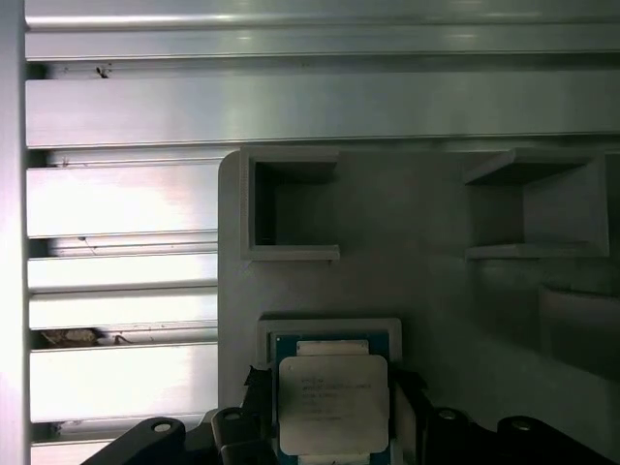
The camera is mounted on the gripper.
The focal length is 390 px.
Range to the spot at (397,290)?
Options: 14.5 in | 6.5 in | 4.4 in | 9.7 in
6.5 in

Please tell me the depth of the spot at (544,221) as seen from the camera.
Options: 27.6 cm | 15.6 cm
15.6 cm

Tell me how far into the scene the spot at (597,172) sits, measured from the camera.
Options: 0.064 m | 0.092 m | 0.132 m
0.132 m

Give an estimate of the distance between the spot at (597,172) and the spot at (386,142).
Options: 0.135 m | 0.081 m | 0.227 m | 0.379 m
0.081 m

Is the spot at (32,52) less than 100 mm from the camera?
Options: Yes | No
No

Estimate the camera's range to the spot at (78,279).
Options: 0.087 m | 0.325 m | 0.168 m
0.168 m

